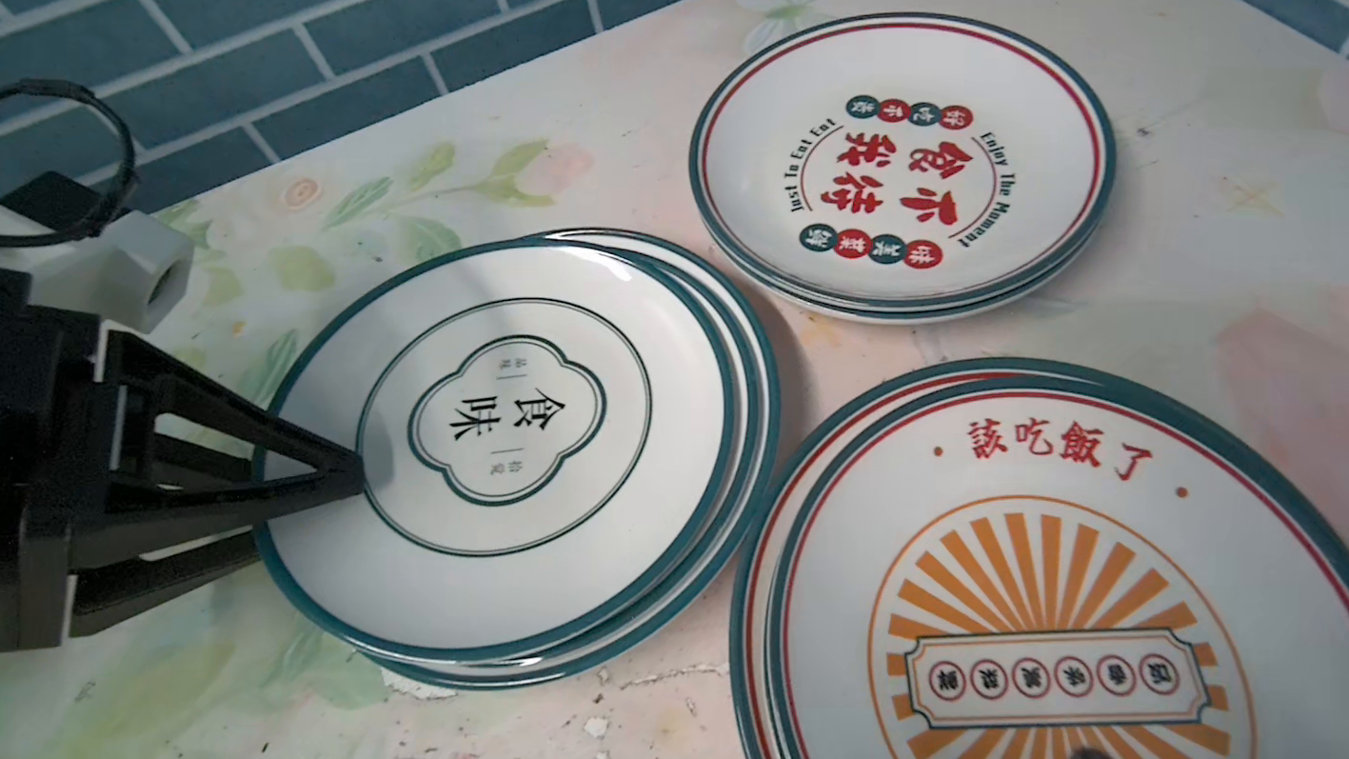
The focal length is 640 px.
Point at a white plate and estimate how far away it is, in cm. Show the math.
Pixel: (514, 341)
Endpoints: (478, 659), (523, 240)
Apparent size = √((523 - 478)² + (659 - 240)²) = 421 px
Actual size ≈ 18.4 cm
Distance = focal length · actual size / apparent size = 640 · 18.4 / 421 = 28.0 cm
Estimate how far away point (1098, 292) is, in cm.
29.6
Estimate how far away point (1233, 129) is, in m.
0.337
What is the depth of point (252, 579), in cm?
27.1
